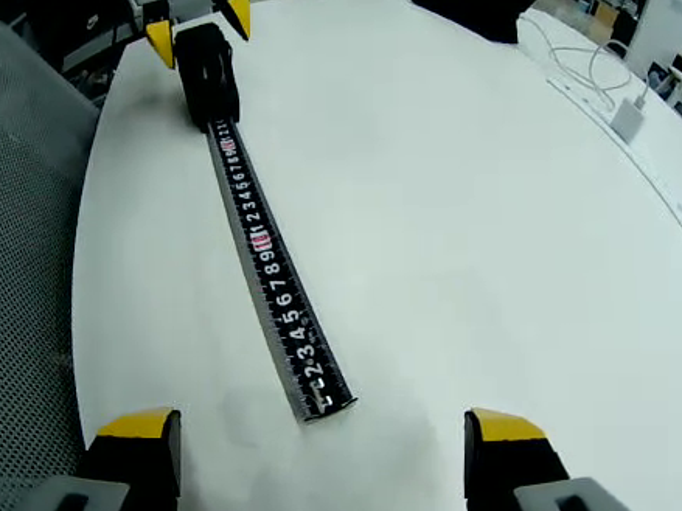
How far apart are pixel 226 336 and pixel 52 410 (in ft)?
0.44

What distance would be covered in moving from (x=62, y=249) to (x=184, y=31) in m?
0.21

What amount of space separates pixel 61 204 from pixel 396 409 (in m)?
0.31

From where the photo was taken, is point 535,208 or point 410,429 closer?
point 410,429

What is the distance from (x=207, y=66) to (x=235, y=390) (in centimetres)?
23.6

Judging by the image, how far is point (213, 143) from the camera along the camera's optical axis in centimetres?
23.6

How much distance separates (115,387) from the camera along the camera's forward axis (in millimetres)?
144

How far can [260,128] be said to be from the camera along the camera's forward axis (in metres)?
0.26

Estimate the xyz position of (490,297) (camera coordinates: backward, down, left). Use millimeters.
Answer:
(-185, 25, -91)

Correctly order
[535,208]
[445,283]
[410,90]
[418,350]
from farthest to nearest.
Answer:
[410,90]
[535,208]
[445,283]
[418,350]

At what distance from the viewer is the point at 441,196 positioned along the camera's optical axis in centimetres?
22.5

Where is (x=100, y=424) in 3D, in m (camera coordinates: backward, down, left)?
(-0.131, 0.096, 0.133)

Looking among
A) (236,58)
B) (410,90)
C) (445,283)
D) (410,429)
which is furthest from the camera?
(236,58)

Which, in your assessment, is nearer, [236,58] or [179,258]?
[179,258]

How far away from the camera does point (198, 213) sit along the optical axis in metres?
0.21

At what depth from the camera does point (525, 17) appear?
1.864 feet

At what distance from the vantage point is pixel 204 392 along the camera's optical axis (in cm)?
15.0

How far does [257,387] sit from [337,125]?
8.33 inches

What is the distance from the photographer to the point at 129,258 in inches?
7.45

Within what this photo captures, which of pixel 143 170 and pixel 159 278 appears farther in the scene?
pixel 143 170

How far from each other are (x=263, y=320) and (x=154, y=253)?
0.09m

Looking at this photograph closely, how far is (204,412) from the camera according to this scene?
0.14 meters

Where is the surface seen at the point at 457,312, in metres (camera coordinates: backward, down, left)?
(-0.179, 0.032, -0.067)
